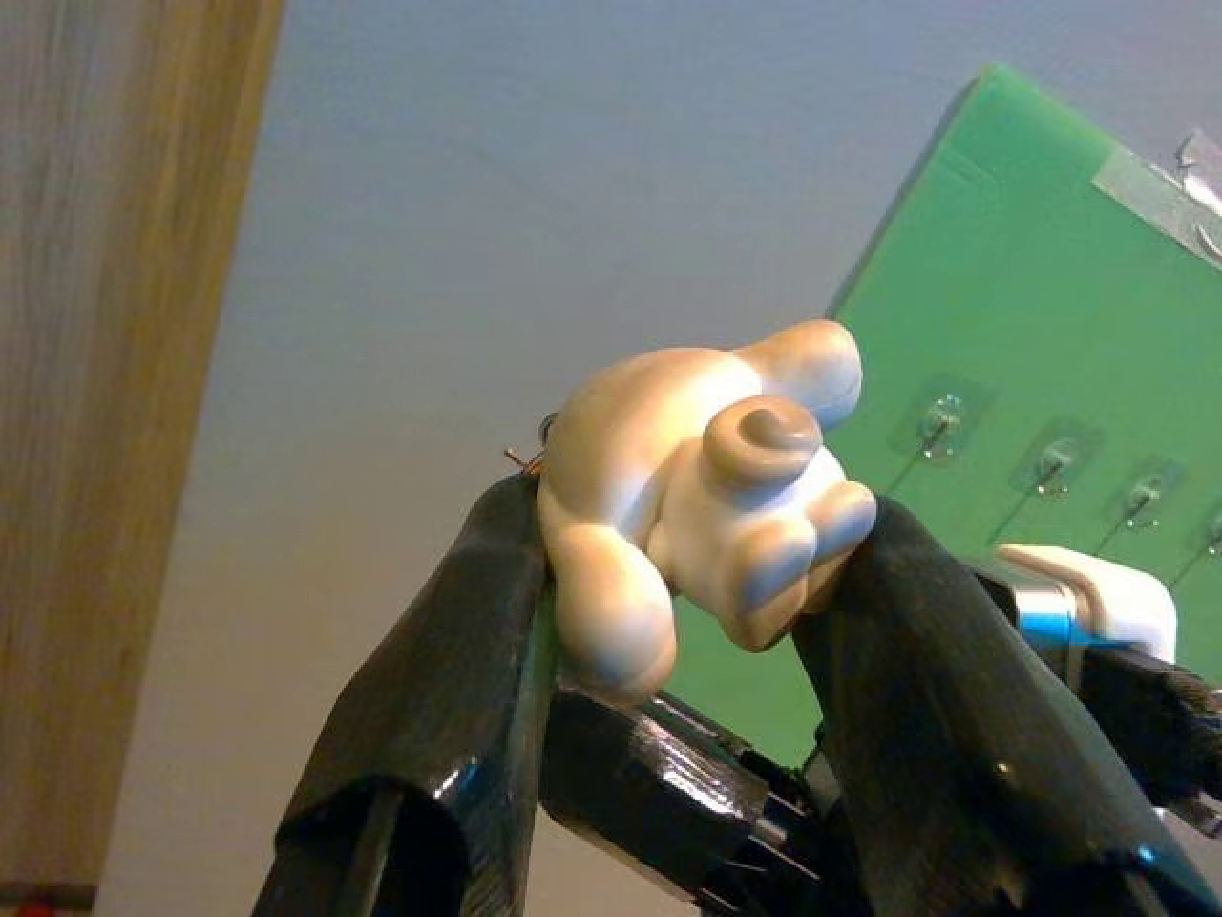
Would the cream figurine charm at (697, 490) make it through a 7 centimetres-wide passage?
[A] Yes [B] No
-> [A]
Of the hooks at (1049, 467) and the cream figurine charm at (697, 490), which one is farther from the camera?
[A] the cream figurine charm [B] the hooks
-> [B]
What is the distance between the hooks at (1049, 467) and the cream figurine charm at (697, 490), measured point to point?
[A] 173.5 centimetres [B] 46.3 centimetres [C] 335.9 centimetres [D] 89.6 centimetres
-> [B]
